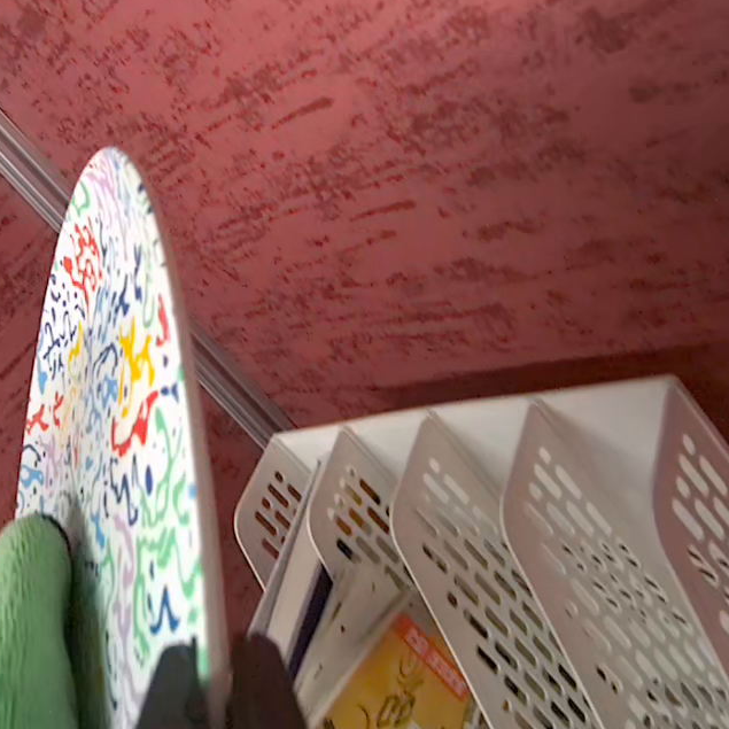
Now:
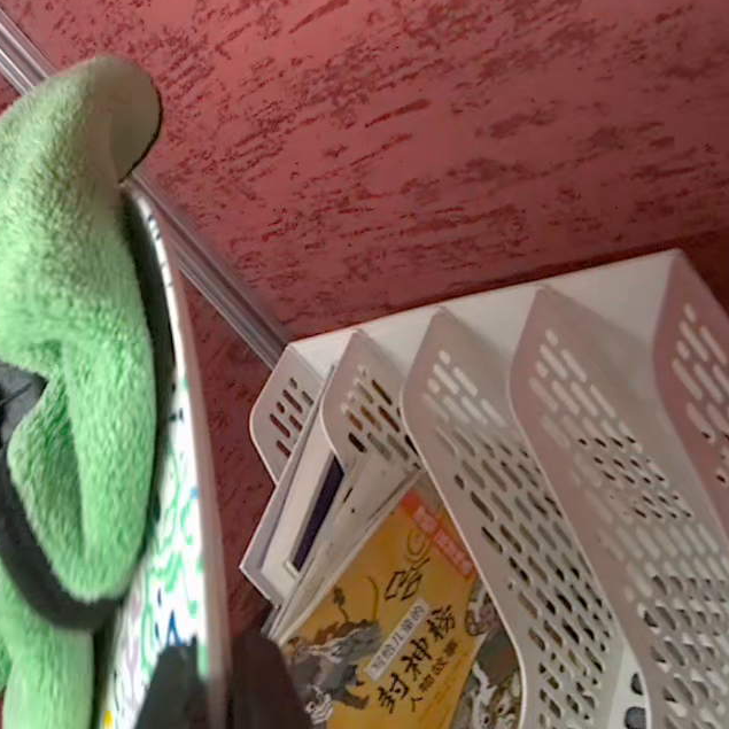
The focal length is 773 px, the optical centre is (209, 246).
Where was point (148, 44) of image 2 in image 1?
[127, 128]
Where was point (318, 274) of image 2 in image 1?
[303, 353]
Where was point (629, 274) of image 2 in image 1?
[625, 398]
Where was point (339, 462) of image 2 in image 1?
[327, 571]
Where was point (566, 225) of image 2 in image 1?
[556, 327]
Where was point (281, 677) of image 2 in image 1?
on the gripper
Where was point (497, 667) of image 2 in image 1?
out of view
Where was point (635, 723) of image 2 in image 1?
out of view
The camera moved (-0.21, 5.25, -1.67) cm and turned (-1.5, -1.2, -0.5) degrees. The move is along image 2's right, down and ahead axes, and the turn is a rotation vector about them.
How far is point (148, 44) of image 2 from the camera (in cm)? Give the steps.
Match in image 1: (127, 128)
Lens distortion: small, but non-square pixels can throw off triangulation
Estimated depth ≈ 67.6 cm
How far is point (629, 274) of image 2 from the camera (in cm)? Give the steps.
Match in image 1: (625, 398)
Lens distortion: small, but non-square pixels can throw off triangulation
Estimated depth ≈ 43.1 cm
